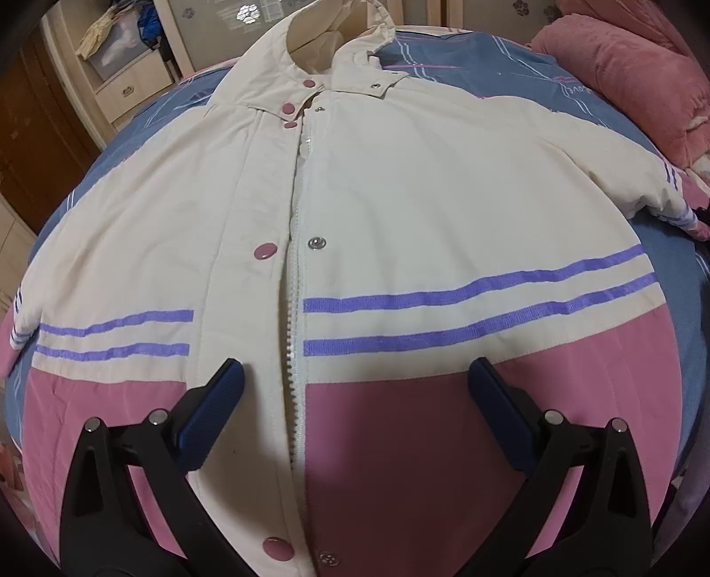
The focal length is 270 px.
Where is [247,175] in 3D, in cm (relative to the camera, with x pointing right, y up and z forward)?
(-8.4, 8.4, 19.1)

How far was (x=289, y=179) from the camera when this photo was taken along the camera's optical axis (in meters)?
0.181

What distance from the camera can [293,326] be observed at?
118mm

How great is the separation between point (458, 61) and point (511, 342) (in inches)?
20.50

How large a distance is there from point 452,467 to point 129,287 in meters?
0.211

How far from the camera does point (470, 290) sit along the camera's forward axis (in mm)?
115

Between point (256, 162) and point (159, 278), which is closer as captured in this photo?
point (159, 278)

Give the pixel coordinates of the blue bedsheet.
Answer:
(692, 337)

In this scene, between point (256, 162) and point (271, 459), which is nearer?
point (271, 459)

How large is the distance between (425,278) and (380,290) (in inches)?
0.84

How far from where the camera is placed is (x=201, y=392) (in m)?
0.080

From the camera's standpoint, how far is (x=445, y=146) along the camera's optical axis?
0.567 ft

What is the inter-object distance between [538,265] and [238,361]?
147mm

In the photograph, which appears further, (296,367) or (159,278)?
(159,278)

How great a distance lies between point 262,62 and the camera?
22.7 cm

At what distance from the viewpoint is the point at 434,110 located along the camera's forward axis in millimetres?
201

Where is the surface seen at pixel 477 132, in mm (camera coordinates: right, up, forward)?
(96, 119, 176)

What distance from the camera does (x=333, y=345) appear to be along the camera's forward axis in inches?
4.38
